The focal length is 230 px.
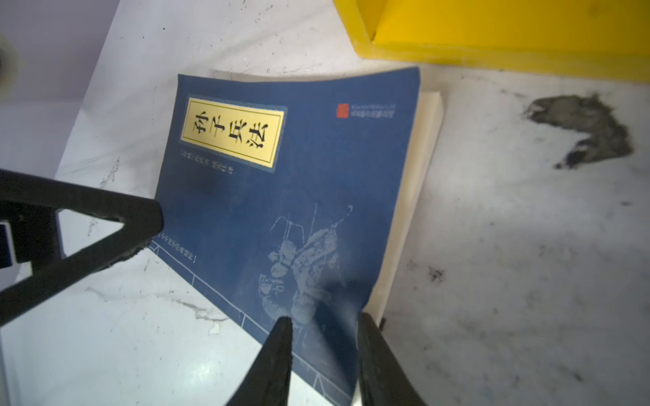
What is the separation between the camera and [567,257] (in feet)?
0.262

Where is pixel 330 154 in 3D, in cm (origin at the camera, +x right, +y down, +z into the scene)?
(0.5, -1.9, 11.0)

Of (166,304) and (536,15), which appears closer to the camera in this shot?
(536,15)

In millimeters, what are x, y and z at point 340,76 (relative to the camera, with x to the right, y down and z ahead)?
(12, -67, 135)

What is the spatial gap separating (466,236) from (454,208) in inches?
0.45

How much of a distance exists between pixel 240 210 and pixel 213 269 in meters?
0.042

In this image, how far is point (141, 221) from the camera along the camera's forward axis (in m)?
0.106

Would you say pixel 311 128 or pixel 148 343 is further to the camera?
pixel 148 343

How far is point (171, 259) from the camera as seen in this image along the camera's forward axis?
174 mm

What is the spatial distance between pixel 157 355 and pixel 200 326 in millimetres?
50

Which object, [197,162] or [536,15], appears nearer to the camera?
[536,15]

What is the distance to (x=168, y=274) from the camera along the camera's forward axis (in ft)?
0.582

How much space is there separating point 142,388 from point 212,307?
9.2 cm

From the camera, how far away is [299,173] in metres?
0.119

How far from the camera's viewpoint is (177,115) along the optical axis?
0.192 meters

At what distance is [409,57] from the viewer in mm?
114

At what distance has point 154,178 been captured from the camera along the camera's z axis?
0.210m
